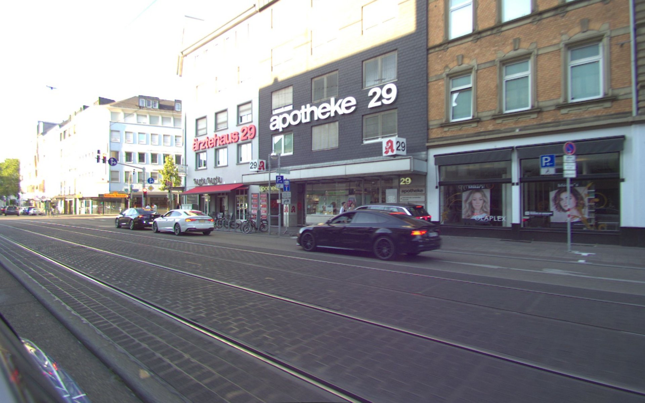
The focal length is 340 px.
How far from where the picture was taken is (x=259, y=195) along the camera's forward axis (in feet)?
82.3

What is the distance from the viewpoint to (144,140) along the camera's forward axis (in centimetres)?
5408

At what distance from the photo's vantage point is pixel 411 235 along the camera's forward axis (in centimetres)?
864

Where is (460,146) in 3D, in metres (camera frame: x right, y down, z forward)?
(6.59, -2.41, 15.43)

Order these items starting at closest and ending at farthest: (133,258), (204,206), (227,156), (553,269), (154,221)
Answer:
(553,269)
(133,258)
(154,221)
(227,156)
(204,206)

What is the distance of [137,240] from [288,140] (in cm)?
1194

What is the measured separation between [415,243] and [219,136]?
937 inches

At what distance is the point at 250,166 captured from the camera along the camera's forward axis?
25982 mm

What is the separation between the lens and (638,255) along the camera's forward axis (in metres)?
9.99

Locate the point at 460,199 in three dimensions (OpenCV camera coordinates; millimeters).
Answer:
(8125, -49, 19094)

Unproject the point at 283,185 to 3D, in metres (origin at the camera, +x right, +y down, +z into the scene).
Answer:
(-1.82, -0.77, 18.05)

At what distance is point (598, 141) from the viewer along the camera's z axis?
12.0 metres

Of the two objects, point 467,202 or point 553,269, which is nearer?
point 553,269

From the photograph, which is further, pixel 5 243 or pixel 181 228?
pixel 181 228

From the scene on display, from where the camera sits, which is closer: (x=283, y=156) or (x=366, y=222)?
(x=366, y=222)

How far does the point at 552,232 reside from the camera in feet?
42.8

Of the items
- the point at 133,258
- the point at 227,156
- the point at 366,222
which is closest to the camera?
the point at 133,258

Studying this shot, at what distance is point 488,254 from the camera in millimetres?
10849

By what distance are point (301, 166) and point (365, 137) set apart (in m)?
5.05

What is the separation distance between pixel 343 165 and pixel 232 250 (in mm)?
8895

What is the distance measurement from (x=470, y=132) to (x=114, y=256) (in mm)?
14647

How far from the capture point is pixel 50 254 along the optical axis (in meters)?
9.92

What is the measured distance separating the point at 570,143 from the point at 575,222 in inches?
117
